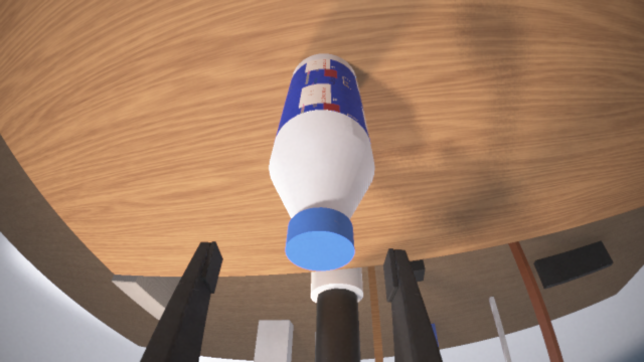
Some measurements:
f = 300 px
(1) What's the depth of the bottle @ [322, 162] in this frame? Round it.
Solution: Roughly 6 in
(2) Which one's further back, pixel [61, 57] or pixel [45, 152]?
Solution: Pixel [45, 152]
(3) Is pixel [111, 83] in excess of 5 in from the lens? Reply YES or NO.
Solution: YES
